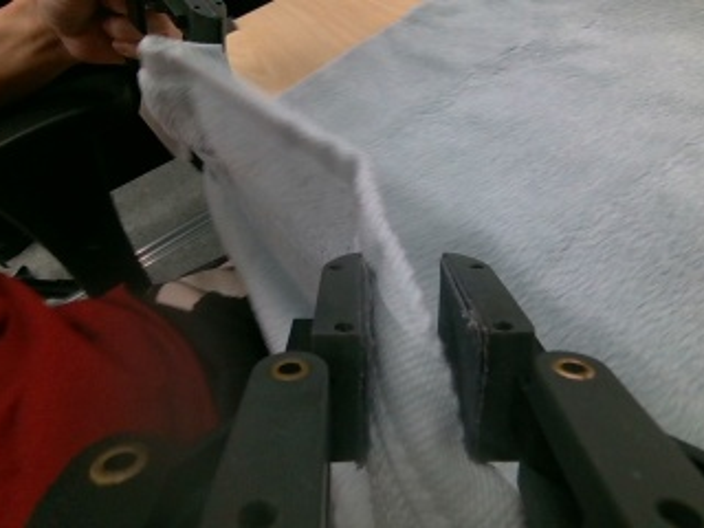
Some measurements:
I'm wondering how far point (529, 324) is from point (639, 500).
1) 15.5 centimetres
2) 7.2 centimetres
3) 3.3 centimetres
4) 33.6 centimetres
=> 3
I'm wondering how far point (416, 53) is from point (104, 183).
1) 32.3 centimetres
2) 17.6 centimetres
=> 1
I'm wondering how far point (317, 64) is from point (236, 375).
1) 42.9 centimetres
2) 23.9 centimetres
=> 2
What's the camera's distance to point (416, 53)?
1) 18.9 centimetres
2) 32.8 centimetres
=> 2
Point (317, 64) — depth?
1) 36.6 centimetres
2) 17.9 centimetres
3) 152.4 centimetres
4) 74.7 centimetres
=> 1
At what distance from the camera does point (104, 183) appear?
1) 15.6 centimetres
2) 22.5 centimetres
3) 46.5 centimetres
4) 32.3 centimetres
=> 3
